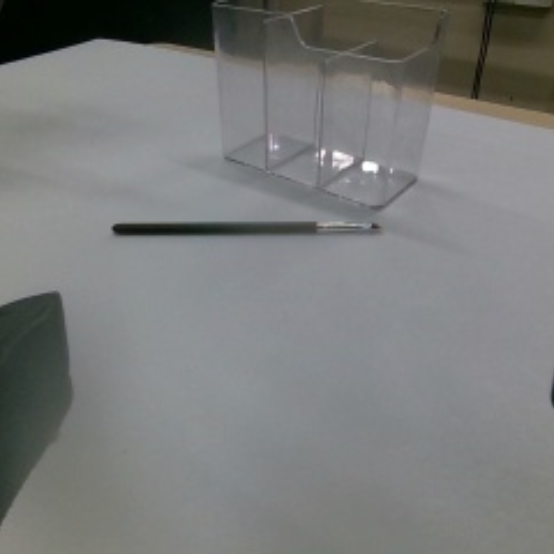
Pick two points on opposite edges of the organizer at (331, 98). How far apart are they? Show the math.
Actual size: about 13.2 cm
Edge pixels: (220, 105), (430, 105)
Size in the image = 430 - 220 = 210 px
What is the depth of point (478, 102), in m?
0.51
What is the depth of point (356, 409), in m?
0.18
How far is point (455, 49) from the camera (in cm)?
138.9
